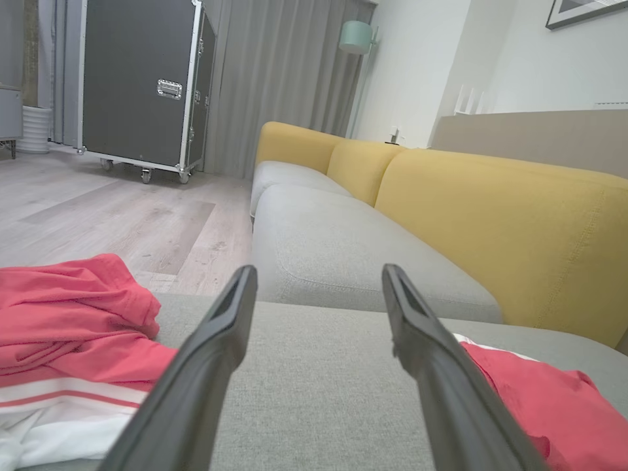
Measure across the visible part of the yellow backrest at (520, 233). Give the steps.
Physical span ≈ 42.1 cm
Opposite edges: (503, 315), (536, 163)
Span in pixels = sqrt((536 - 503)^2 + (315 - 163)^2) = 156 px
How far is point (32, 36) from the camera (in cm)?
223.1
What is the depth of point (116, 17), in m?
1.955
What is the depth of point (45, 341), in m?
0.201
